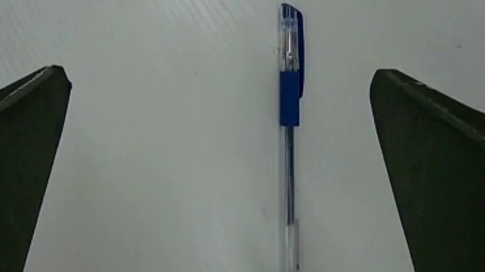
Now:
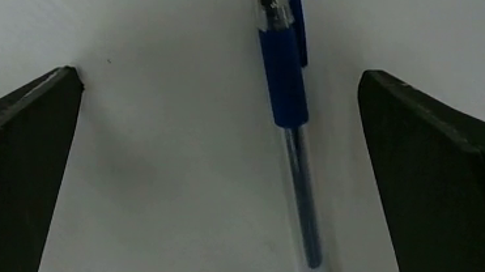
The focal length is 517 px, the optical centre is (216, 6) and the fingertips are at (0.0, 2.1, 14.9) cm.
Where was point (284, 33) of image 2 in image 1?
[293, 73]
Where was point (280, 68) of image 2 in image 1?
[288, 92]
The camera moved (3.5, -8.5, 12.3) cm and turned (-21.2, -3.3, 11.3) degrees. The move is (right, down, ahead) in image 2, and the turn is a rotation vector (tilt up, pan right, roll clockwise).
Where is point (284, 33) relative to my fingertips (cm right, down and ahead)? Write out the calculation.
In image 1: (293, 73)
Lens distortion: small
Corrected for the turn = (293, 73) rotated by (21.2, 3.3, -11.3) degrees = (319, -141)
Shift in y = -141 - 33 = -174 px
Pixels from centre = -141 - 6 = -147 px
Depth = (focal length × move down - pixels from centre × move ahead) / shift = (517 × (-8.5) - (-147) × 12.3) / (-174) = (-4394.5 - (-1808.1)) / (-174) = -2586.4 / (-174) = 14.9 cm
Right of the camera = (x - centre x) × depth / focal length = (284 - 216) × 14.9 / 517 = 2.0 cm
Down from the camera = (y - centre y) × depth / focal length = (33 - 6) × 14.9 / 517 = 0.8 cm
Offset = (right, down, depth) - fingertips = (2.0, 0.8, 14.9) - (0.0, 2.1, 14.9) = (2.0, -1.3, 0.0) cm
If I closed now, would that point be between the fingertips? maybe
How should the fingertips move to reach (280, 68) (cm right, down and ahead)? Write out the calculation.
In image 1: (288, 92)
Lens distortion: small
Corrected for the turn = (288, 92) rotated by (21.2, 3.3, -11.3) degrees = (316, -120)
Shift in y = -120 - 68 = -188 px
Pixels from centre = -120 - 6 = -126 px
Depth = (focal length × move down - pixels from centre × move ahead) / shift = (517 × (-8.5) - (-126) × 12.3) / (-188) = (-4394.5 - (-1549.8)) / (-188) = -2844.7 / (-188) = 15.1 cm
Right of the camera = (x - centre x) × depth / focal length = (280 - 216) × 15.1 / 517 = 1.9 cm
Down from the camera = (y - centre y) × depth / focal length = (68 - 6) × 15.1 / 517 = 1.8 cm
Offset = (right, down, depth) - fingertips = (1.9, 1.8, 15.1) - (0.0, 2.1, 14.9) = (1.9, -0.3, 0.2) cm
If I closed now, would that point be between the fingertips? yes
